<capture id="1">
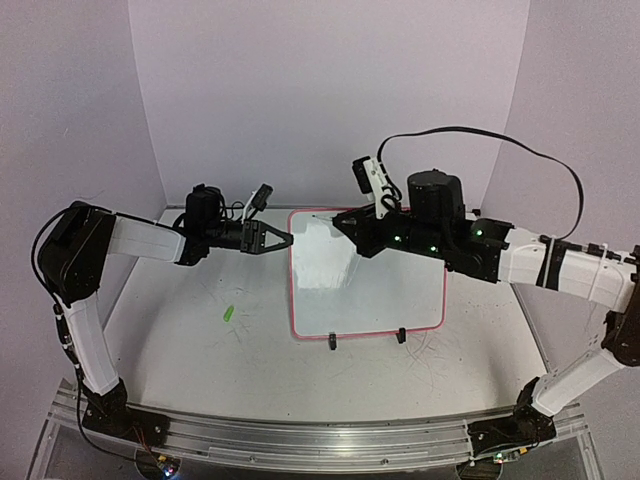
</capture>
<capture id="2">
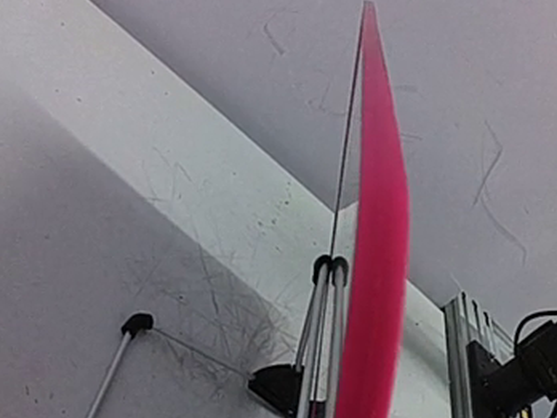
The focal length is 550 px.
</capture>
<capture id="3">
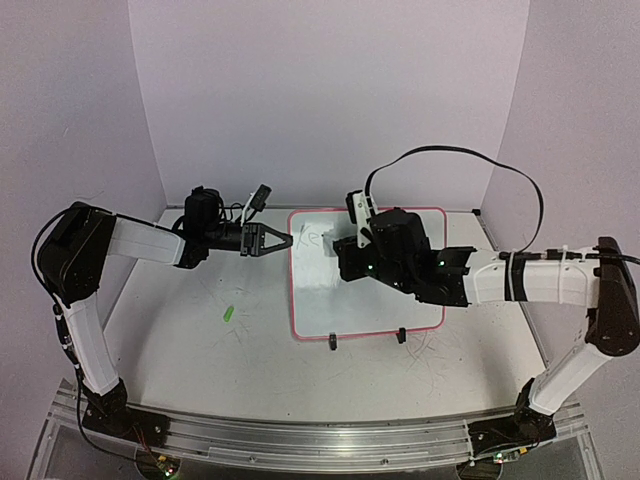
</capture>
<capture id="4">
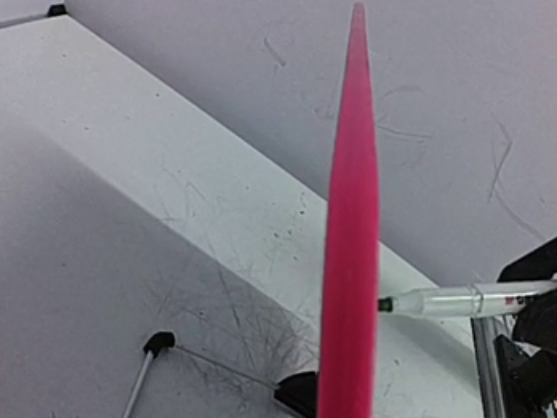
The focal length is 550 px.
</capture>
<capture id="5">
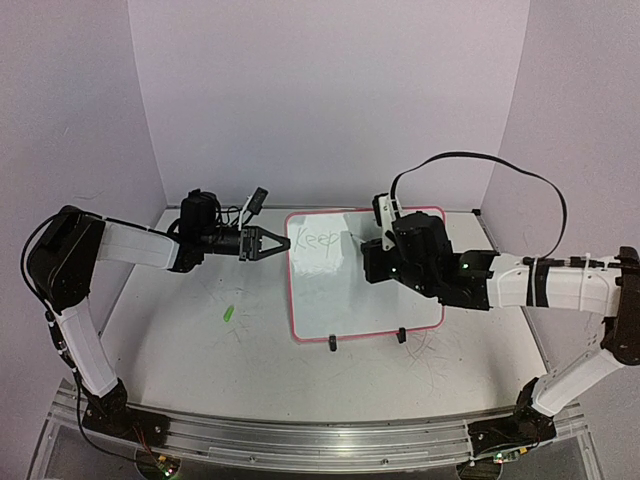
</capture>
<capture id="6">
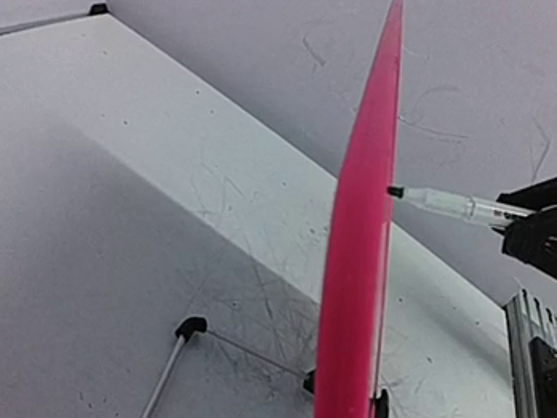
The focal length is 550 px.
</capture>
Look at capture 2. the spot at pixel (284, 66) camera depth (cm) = 69.1
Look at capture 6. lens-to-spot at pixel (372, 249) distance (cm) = 6.4
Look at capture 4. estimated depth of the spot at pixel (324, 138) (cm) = 71.3
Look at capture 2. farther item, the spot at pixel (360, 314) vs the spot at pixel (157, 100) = spot at pixel (157, 100)
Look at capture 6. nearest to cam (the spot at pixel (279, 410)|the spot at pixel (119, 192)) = spot at pixel (279, 410)
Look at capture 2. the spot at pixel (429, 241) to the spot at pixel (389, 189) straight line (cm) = 69.5
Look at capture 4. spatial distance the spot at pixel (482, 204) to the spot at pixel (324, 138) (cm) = 23.1
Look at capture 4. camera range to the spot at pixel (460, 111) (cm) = 66.5
